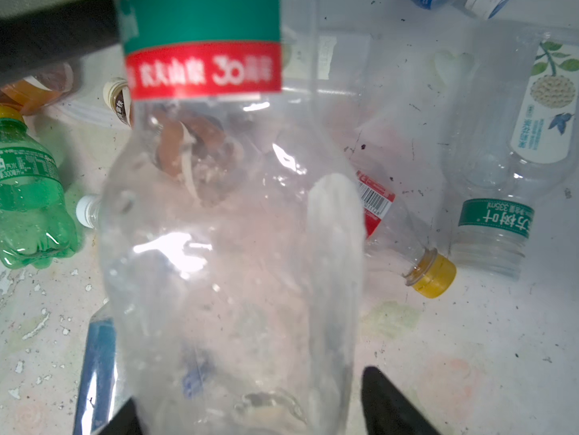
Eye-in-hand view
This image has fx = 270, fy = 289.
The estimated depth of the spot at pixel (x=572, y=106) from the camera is 19.6 cm.
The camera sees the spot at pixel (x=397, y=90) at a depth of 27.0 cm.
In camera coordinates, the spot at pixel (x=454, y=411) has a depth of 22.5 cm.
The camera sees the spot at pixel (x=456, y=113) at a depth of 26.3 cm.
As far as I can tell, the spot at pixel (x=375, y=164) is 26.0 cm from the camera.
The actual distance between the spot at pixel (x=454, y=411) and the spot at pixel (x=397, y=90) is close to 26.1 cm.
